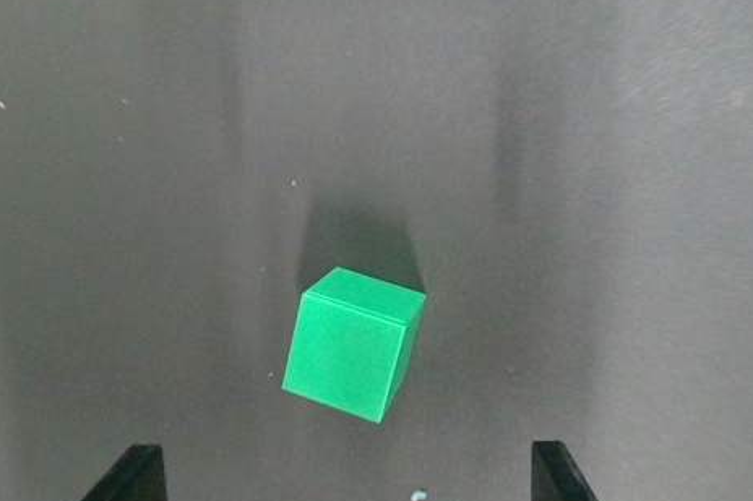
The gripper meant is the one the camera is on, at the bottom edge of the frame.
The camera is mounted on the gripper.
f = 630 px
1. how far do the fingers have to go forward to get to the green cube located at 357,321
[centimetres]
3.2
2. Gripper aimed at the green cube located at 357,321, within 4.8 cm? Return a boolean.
True
